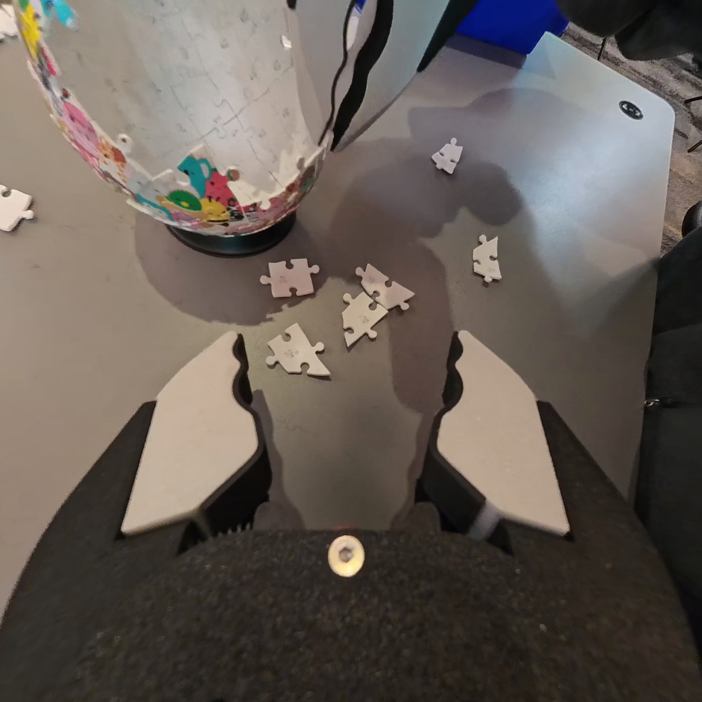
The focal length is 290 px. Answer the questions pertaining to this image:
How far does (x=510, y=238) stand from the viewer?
0.847 feet

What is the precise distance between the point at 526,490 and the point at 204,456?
0.238ft

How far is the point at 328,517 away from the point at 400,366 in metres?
0.099

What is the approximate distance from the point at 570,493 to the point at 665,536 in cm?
21.0

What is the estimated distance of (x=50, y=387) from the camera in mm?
154

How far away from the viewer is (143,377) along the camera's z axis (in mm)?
164

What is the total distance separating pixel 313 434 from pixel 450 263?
0.169 metres

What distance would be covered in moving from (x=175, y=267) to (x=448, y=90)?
0.336 metres

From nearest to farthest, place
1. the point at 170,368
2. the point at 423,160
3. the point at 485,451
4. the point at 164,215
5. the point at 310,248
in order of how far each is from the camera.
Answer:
the point at 485,451
the point at 164,215
the point at 170,368
the point at 310,248
the point at 423,160

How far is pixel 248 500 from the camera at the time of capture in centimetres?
7.0

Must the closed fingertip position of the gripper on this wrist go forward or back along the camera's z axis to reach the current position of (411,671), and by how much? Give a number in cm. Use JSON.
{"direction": "back", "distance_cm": 10.5}

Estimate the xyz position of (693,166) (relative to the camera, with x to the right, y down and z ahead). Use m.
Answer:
(1.906, -1.028, 1.638)

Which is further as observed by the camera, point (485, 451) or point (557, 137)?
point (557, 137)

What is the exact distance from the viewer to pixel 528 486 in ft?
0.208

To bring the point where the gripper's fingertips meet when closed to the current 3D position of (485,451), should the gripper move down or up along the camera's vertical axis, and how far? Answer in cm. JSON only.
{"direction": "down", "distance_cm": 3.4}

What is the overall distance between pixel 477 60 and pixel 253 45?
374 mm

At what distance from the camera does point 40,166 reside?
7.62 inches

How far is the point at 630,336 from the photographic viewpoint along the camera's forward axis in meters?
0.247

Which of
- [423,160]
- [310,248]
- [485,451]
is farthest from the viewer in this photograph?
[423,160]

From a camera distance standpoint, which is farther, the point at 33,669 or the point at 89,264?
the point at 89,264

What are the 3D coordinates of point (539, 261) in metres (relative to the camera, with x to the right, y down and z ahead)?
(0.164, -0.078, 0.256)

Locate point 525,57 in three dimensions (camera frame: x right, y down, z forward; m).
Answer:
(0.220, -0.371, 0.373)

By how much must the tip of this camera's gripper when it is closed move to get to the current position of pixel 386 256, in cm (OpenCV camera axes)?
(2.8, -6.2, 8.2)

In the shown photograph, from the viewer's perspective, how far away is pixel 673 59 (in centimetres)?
200.6

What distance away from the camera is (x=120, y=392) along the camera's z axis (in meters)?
0.159

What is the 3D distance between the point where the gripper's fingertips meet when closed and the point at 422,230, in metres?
0.146

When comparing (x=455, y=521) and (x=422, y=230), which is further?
(x=422, y=230)
